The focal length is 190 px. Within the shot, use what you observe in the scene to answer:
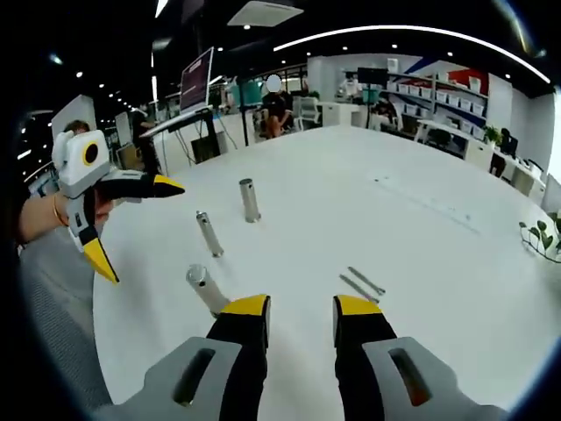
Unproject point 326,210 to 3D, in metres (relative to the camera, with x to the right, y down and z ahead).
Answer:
(0.054, -0.006, 0.290)

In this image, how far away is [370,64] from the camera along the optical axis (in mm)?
3682

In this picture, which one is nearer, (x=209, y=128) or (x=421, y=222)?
(x=421, y=222)

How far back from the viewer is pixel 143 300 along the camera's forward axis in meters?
0.159

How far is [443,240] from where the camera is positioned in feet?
0.695

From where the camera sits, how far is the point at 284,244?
23.7 cm

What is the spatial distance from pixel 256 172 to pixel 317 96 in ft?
15.084

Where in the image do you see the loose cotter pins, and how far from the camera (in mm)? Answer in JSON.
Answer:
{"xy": [365, 281], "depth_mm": 182}

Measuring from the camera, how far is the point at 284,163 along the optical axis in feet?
1.542

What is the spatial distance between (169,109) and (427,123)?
5441 millimetres

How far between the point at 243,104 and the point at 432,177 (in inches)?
68.81

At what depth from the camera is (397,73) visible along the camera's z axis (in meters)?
3.431

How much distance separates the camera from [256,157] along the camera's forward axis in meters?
0.527

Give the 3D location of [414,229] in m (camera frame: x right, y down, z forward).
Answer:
(0.186, 0.023, 0.239)

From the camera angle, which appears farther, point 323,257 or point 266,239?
point 266,239

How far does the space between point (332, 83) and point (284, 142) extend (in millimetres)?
5627

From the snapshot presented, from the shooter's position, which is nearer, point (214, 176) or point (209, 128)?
point (214, 176)

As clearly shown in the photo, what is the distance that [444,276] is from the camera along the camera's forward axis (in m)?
0.164
